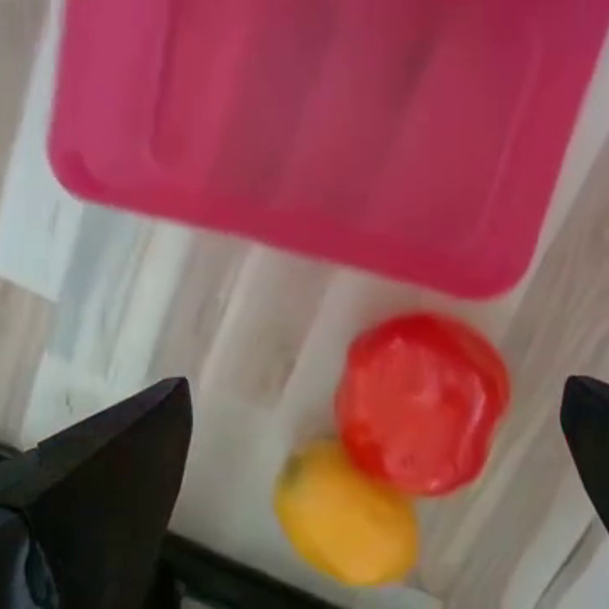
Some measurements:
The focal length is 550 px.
- Could you tell me the side and height adjustment to line the gripper up with the orange fruit at (347, 511)?
A. left 0 centimeters; up 12 centimeters
B. left 0 centimeters; down 12 centimeters
- B
- left or right for the red round fruit at (423, 401)
A. right
B. left
- A
- How far in front of the end effector tip, along its axis, is the red round fruit at (423, 401)?
A. 11 centimeters
B. 21 centimeters
- A
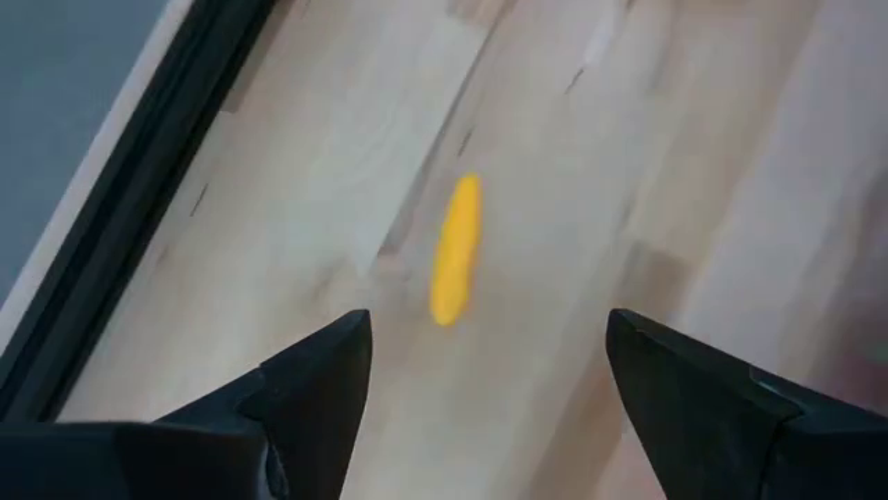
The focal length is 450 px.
- How far in front of the end effector tip, along its axis, is the yellow elongated fruit?
A. 8 centimeters
B. 57 centimeters
C. 16 centimeters
D. 30 centimeters
- A
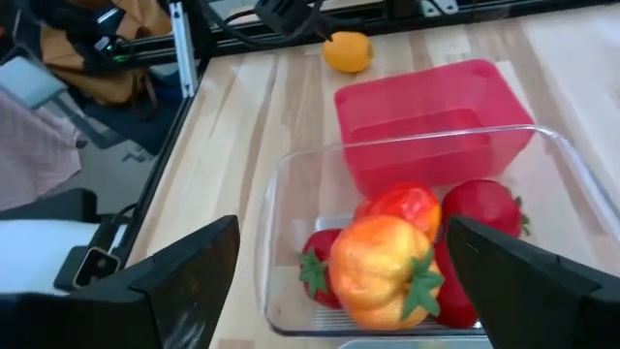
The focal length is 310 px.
- How far in front of the end effector tip, along its axis, is the orange-red pepper at (381, 269)?
A. 4 centimeters
B. 11 centimeters
C. 7 centimeters
D. 20 centimeters
- C
